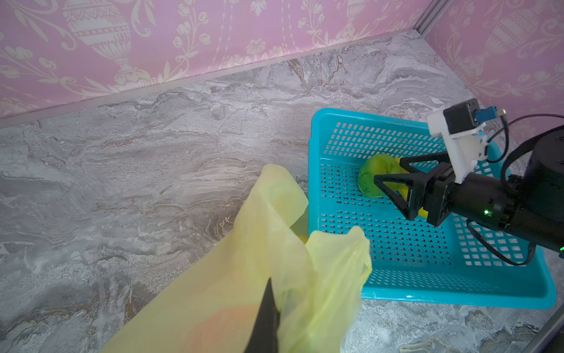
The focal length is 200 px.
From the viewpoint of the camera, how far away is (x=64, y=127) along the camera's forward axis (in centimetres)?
36.9

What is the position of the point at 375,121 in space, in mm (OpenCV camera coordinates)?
(166, -84, 343)

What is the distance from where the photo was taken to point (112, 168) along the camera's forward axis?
0.35 metres

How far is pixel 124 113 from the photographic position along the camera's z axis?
396mm

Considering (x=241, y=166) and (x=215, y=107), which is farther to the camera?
(x=215, y=107)

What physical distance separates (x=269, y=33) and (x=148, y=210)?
0.44m

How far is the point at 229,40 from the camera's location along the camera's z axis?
44.1 centimetres

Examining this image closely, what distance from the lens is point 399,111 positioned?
505 mm

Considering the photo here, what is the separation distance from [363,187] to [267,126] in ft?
0.75

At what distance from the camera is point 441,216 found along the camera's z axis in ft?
0.90

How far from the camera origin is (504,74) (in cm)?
55.0

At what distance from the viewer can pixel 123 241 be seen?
316 mm

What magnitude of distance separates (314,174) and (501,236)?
1.108ft

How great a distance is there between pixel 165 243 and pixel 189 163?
0.14 metres

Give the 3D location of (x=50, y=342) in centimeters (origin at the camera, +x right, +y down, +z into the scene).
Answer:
(-30.3, 21.0, 26.2)

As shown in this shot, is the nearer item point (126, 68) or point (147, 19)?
point (147, 19)

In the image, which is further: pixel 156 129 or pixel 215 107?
pixel 215 107

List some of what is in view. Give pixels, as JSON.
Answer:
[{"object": "plastic bag", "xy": [244, 259]}]
